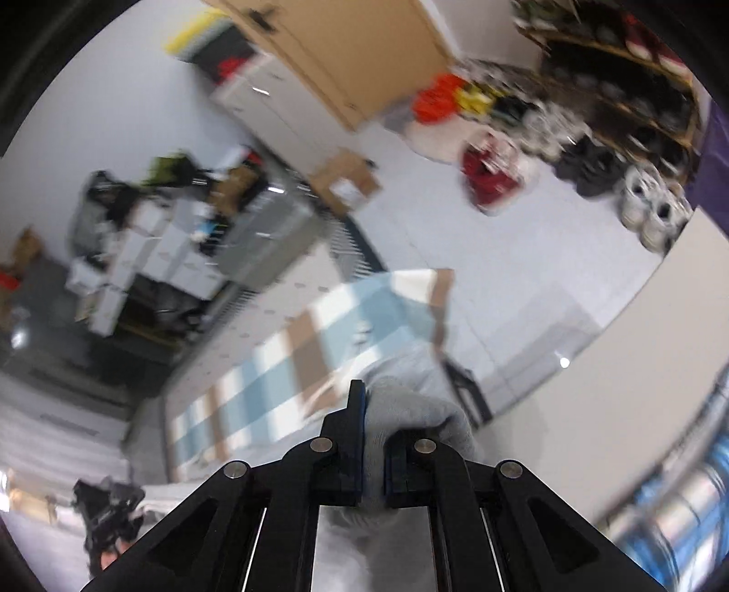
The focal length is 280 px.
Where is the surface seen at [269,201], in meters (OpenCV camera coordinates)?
(-0.391, -0.430, 0.963)

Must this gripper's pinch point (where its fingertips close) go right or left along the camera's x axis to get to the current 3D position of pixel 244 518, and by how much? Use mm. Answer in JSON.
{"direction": "left", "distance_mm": 35}

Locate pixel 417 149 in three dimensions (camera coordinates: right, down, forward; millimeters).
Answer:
(204, -757, 1120)

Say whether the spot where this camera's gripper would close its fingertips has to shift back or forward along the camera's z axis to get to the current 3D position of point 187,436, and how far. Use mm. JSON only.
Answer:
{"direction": "forward", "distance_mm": 319}

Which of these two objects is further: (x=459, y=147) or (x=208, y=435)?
(x=459, y=147)

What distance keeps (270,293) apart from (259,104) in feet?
2.884

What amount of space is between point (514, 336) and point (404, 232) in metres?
0.540

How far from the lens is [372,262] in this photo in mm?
1025

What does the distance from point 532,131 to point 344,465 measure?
1138mm

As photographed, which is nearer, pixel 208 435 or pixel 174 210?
pixel 208 435

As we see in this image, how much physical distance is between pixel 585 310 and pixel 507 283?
0.791ft

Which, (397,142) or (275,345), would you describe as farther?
(397,142)

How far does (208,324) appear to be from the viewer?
63.04 inches

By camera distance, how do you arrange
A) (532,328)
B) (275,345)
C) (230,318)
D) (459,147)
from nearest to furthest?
(275,345) < (532,328) < (459,147) < (230,318)

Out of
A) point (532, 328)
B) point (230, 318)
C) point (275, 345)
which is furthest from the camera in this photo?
point (230, 318)

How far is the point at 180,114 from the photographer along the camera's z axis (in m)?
1.001

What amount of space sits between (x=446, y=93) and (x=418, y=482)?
4.938ft

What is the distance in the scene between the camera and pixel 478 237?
2.739 ft

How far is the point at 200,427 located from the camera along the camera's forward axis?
42.8cm

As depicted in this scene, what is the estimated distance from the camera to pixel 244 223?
984mm

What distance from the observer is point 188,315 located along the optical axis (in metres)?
1.621

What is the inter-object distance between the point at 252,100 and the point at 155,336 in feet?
5.478

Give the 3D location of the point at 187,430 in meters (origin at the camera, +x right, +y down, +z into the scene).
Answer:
(-0.384, 0.239, 0.459)

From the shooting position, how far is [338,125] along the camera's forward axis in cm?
103.1

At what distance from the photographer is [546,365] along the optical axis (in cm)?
60.9

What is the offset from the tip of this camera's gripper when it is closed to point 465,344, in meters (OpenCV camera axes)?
(0.255, 0.045, 0.619)

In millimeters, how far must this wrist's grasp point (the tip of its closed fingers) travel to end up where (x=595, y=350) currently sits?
294
